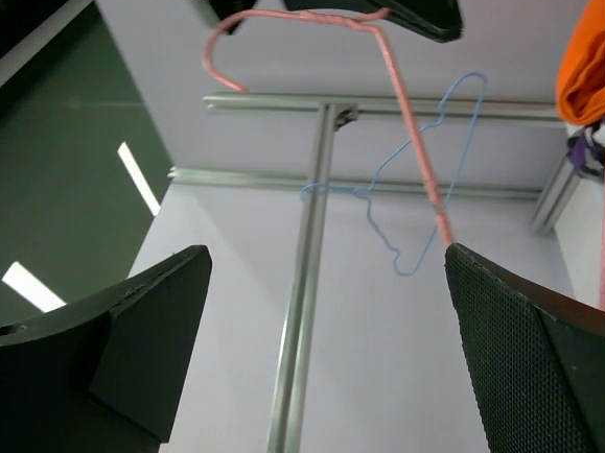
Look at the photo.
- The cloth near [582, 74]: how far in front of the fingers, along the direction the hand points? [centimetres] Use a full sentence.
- The remaining forward travel before the fingers are even with the cloth near [582, 74] is 28.7 centimetres.
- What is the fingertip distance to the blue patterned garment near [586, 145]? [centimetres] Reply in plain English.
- Distance from the fingertips to the blue patterned garment near [586, 145]: 42.4 centimetres.
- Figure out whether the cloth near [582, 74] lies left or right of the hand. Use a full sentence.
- Relative to the end effector, the cloth near [582, 74] falls on the right.
